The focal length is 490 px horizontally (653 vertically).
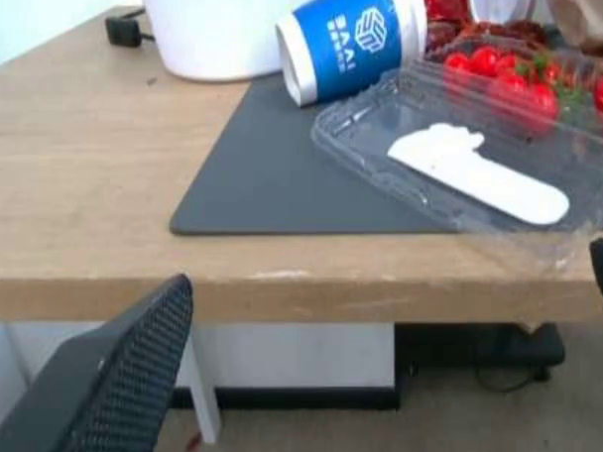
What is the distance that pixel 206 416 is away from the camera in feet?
3.56

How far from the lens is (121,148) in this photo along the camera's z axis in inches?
15.23

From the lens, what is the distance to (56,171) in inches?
14.37

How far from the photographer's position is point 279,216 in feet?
0.93

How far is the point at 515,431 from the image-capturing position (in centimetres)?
102.6

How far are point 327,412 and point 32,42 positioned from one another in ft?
2.68

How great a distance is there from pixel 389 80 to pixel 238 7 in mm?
156

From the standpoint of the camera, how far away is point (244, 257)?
0.26 meters

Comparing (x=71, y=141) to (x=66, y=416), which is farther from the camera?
(x=71, y=141)

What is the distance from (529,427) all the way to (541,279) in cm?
95.9

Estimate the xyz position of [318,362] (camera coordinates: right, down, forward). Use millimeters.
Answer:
(44, 233, 1096)

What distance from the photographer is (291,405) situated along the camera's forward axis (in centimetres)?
114.3

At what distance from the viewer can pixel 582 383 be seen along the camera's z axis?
1098mm

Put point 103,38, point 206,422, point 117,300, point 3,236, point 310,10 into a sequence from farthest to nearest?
point 206,422 > point 103,38 > point 310,10 > point 3,236 > point 117,300

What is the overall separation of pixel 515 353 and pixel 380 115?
91.2cm

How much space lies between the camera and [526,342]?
112.0 centimetres

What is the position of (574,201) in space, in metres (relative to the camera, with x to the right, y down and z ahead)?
(0.151, -0.010, 0.252)

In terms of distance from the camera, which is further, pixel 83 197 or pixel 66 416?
pixel 83 197

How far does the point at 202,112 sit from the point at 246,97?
0.04m

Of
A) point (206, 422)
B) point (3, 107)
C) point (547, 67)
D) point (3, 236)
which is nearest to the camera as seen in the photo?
point (3, 236)

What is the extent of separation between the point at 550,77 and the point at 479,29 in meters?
0.12

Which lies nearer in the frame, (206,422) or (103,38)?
(103,38)

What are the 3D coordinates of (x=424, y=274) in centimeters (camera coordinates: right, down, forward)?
(6.1, 1.8, 23.0)
